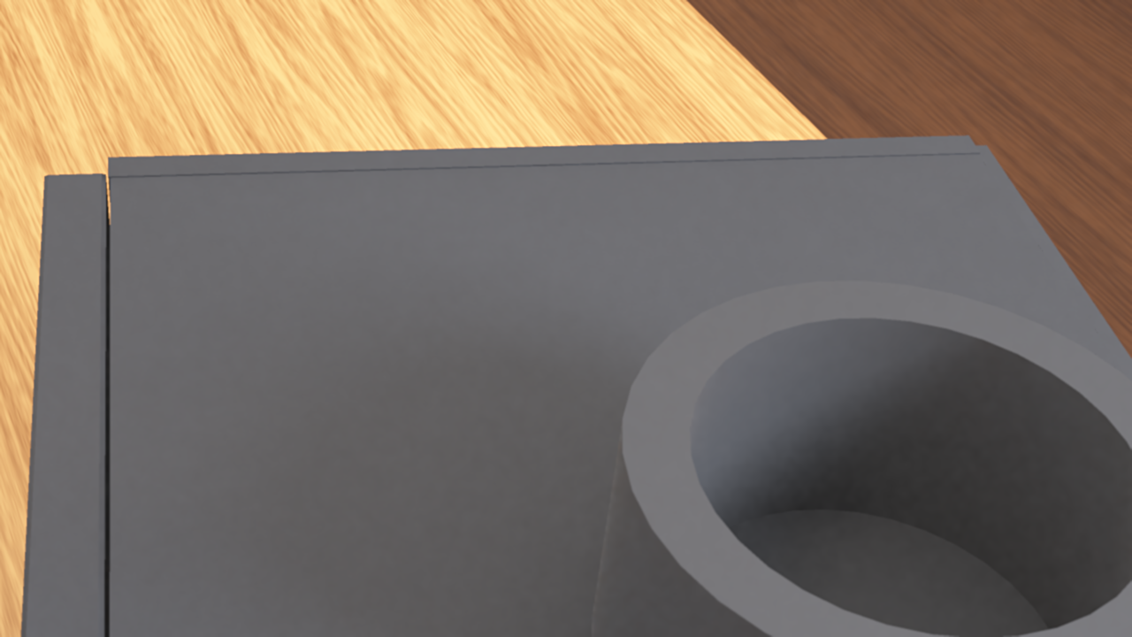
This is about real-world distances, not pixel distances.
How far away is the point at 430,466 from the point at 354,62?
0.454 m

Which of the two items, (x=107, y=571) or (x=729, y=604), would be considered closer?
(x=729, y=604)

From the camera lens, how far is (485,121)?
0.751 m

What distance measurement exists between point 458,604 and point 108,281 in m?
0.130

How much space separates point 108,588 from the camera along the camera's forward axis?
33.5cm

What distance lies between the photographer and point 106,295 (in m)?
0.390

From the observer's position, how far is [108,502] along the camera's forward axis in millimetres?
352

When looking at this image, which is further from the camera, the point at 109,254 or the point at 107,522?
the point at 109,254

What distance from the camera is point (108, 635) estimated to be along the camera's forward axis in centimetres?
32.7

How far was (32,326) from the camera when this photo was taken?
24.36 inches

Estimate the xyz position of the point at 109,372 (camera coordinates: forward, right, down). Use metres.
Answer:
(0.385, -0.098, 0.012)

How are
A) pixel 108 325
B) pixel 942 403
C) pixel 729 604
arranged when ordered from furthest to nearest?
pixel 108 325 → pixel 942 403 → pixel 729 604

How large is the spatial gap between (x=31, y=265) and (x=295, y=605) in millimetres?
363

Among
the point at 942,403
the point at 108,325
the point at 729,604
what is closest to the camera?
the point at 729,604

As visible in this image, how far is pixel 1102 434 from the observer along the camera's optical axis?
309 mm

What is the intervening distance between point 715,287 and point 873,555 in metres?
0.086

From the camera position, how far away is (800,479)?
34.7 cm

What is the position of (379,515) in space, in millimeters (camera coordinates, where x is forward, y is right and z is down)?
(340, -35, 37)

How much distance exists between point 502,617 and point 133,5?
54.5 cm

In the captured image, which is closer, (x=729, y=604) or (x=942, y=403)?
(x=729, y=604)

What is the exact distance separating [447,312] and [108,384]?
73 mm

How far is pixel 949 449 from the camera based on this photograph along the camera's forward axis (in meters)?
0.338

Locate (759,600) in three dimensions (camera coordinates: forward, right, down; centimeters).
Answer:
(26.6, 2.9, 4.2)
